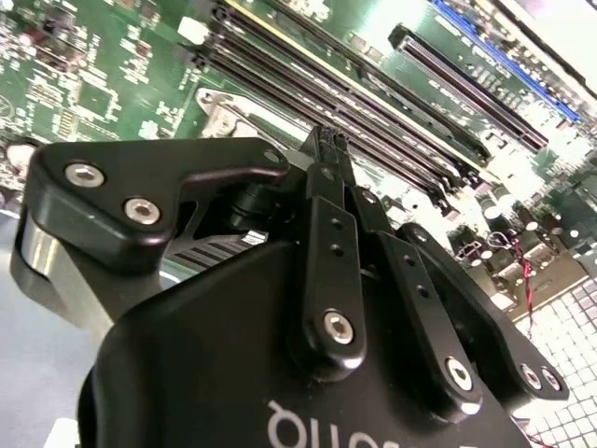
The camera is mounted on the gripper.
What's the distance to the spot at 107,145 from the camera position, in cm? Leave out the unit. 8.4
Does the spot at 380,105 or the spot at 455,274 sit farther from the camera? spot at 380,105
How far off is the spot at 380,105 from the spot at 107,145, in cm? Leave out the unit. 12.4
